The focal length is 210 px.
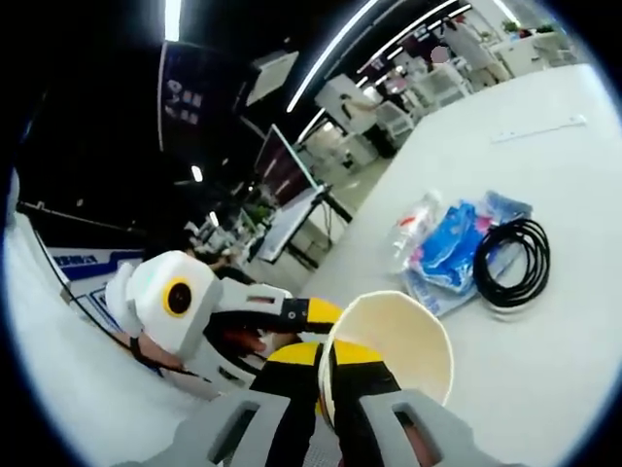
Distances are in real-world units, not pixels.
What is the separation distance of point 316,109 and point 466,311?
19.142 feet

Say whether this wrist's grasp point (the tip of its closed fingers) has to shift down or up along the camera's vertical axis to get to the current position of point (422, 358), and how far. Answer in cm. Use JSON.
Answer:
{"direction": "down", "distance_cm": 2.5}

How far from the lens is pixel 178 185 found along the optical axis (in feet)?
4.011

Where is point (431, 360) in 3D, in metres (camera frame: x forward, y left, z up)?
(0.110, -0.077, -0.081)

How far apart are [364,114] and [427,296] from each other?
314.3 cm

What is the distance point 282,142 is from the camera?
540 millimetres

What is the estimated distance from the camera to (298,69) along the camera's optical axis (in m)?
3.248

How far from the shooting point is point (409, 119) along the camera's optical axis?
86.61 inches

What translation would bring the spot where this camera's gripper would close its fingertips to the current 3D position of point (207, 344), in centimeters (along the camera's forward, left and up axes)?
(0.1, 10.0, -2.5)

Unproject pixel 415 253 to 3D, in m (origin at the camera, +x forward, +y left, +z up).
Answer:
(0.289, -0.143, -0.016)

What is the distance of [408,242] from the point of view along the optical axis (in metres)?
0.309

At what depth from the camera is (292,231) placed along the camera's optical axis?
55.2 cm

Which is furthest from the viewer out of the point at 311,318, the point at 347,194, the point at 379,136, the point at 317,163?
the point at 317,163

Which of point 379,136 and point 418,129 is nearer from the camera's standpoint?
point 418,129

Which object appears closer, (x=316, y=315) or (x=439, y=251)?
(x=316, y=315)

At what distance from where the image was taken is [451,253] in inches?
8.99

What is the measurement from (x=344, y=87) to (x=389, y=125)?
2854 mm

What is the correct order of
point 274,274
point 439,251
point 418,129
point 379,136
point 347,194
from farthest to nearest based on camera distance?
point 347,194
point 379,136
point 274,274
point 418,129
point 439,251

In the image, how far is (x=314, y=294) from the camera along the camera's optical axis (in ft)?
1.691

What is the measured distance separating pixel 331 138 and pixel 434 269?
5284mm

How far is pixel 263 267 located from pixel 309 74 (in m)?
4.305

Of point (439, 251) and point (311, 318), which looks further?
point (439, 251)

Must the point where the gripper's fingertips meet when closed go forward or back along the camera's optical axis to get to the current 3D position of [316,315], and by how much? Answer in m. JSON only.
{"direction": "forward", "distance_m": 0.019}

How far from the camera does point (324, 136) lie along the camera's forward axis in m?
4.816

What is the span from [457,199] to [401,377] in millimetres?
345

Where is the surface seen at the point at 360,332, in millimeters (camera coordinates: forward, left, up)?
(126, -26, -60)

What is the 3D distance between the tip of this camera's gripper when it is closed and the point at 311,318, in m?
0.026
